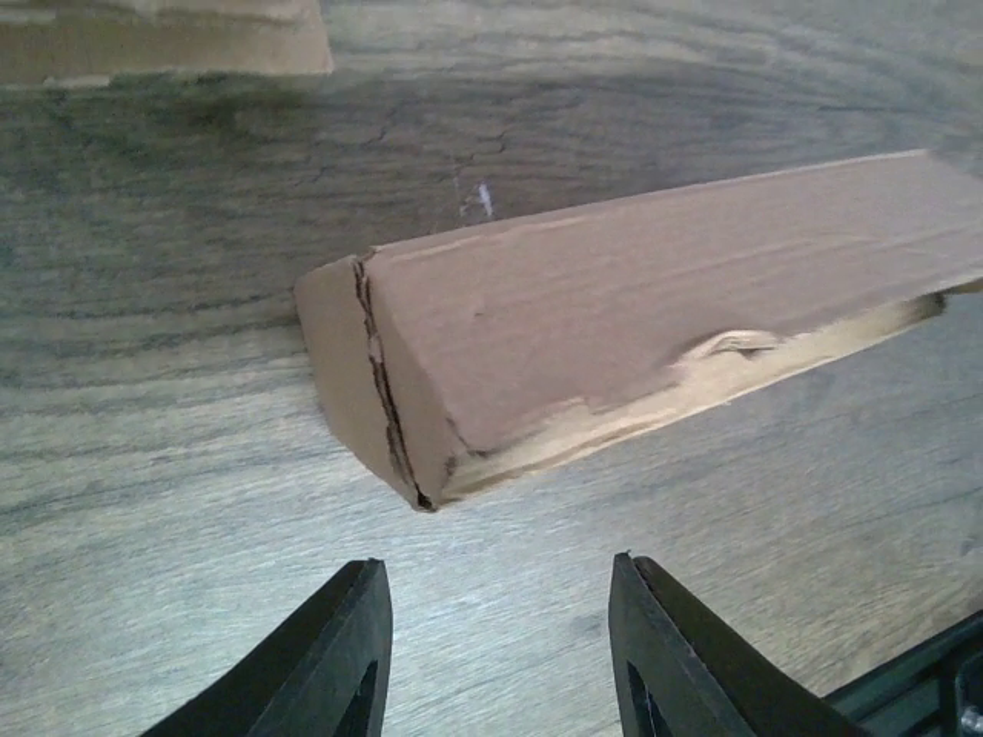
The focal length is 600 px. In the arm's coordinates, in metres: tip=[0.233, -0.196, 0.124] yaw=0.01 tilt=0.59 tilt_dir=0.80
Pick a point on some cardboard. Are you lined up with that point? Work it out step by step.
Cardboard: pixel (486, 353)
Where the gripper would land: (351, 469)
Gap right in the picture ≈ -0.001 m
Gap up in the picture ≈ 0.038 m
Picture right, in the arm's axes = (cos(yaw), sin(yaw)) = (cos(0.01), sin(0.01)) = (1.000, 0.010)
Picture up, in the arm's axes = (-sin(yaw), cos(yaw)) = (-0.010, 1.000)
Move = gap right · picture right + gap up · picture up = -0.001 · (1.000, 0.010) + 0.038 · (-0.010, 1.000) = (-0.001, 0.038) m
Goal = tip + move = (0.233, -0.196) + (-0.001, 0.038) = (0.232, -0.158) m
Distance to move = √((-0.001)² + 0.038²) = 0.038 m
Lined up (within 0.02 m)? 0.038 ≥ 0.02, so no
